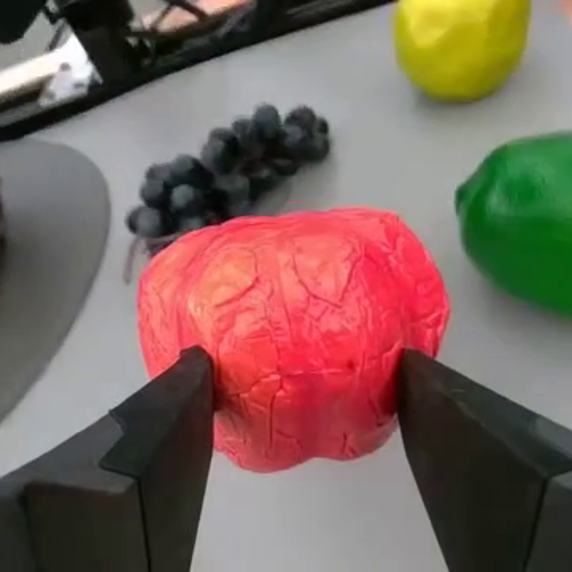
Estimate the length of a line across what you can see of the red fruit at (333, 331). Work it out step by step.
Real span ≈ 7.2 cm
Edge pixels: (145, 361), (448, 314)
Apparent span = √((448 - 145)² + (361 - 314)²) = 307 px
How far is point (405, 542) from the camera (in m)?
0.18
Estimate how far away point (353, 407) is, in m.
0.10
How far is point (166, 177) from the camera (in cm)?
29.4
